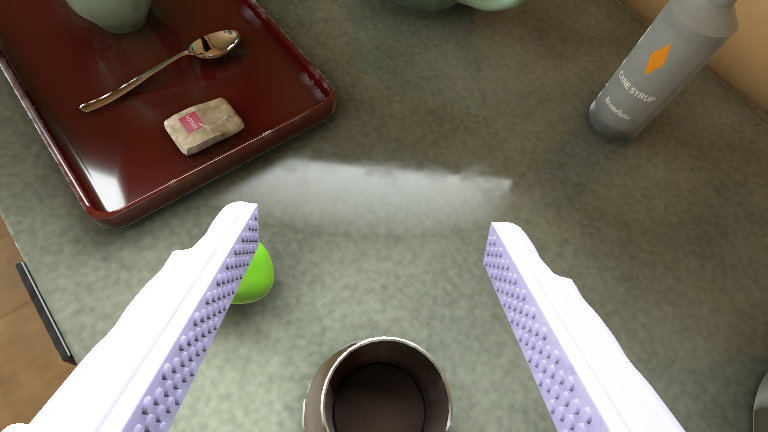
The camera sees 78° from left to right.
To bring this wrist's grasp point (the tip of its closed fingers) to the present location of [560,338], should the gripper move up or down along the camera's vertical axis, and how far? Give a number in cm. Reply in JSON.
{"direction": "down", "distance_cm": 2.1}

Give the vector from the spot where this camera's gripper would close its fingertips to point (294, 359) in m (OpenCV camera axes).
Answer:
(-0.054, 0.086, 0.136)

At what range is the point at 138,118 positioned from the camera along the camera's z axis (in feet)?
1.211

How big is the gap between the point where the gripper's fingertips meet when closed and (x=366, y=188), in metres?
0.202

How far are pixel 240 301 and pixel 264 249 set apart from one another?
35 mm

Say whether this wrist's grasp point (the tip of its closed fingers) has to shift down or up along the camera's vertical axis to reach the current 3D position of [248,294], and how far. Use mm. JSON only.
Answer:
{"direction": "down", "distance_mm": 42}

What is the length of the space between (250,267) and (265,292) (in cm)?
2.1

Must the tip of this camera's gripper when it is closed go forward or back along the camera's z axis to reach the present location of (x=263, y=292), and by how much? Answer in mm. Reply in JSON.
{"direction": "forward", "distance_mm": 129}

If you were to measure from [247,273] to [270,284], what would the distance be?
20 millimetres

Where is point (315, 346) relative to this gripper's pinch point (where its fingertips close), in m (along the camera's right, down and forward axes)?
(-0.041, 0.079, 0.141)

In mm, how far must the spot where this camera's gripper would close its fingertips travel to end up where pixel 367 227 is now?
185

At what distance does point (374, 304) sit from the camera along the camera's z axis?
0.326 meters

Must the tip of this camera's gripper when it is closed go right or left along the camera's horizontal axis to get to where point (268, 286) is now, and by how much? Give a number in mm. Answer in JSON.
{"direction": "left", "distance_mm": 70}

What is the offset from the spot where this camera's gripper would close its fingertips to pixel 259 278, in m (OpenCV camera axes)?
(-0.074, 0.032, 0.124)

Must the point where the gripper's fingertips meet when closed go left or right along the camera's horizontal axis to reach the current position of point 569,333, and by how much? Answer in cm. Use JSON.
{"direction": "right", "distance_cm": 4.6}

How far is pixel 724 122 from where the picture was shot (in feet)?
1.448

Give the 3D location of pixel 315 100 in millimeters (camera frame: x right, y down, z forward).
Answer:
(-57, -97, 396)

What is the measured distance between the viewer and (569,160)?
0.402m

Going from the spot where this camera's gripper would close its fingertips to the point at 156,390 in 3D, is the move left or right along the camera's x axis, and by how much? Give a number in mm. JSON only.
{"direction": "left", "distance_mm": 38}

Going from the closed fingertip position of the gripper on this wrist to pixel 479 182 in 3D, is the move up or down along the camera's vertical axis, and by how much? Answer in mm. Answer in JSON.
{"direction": "up", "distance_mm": 33}
